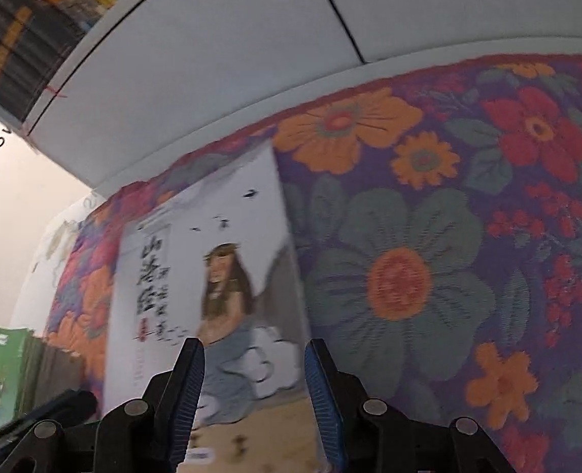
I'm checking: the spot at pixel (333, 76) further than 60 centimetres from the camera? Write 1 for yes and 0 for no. 0
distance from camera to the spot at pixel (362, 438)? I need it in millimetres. 67 millimetres
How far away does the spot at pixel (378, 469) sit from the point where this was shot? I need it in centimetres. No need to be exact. 5 centimetres
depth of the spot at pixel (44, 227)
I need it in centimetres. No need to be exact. 124 centimetres
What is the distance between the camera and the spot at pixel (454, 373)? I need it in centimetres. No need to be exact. 11 centimetres
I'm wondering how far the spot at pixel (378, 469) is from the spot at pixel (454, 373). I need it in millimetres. 77 millimetres
